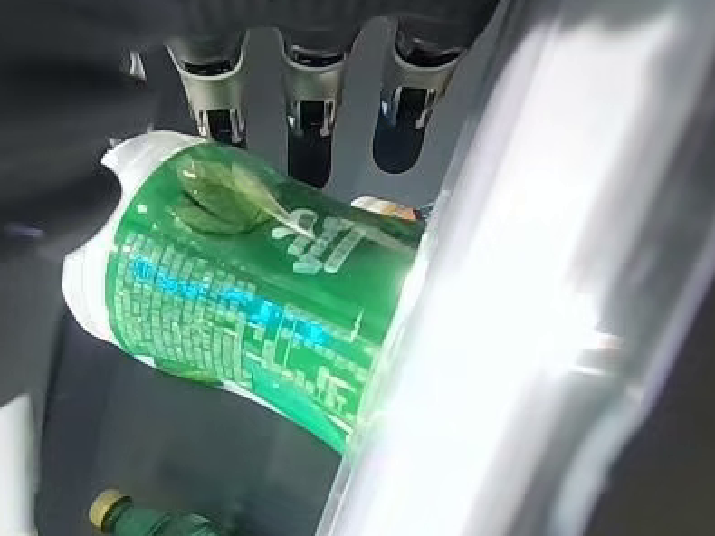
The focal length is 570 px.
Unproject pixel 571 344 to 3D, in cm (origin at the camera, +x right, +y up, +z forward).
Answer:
(2.9, -1.1, 8.6)

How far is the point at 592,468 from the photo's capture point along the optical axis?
0.099 metres

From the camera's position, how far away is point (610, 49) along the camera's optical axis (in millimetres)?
77

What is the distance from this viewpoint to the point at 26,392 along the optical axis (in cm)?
6.8

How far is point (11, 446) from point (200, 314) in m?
0.049

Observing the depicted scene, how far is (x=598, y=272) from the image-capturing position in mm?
84

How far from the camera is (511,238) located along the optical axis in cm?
8.4

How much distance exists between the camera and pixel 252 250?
0.379 feet

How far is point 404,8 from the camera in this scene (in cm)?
8.7

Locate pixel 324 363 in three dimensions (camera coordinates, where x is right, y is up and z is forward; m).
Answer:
(-0.006, -0.018, 0.107)

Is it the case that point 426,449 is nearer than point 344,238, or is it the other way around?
point 426,449

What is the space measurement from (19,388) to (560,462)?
77mm

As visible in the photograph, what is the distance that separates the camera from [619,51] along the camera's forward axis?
77 mm

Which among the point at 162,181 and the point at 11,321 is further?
the point at 162,181

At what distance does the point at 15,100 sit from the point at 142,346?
0.082 metres

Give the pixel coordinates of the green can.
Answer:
(257,306)
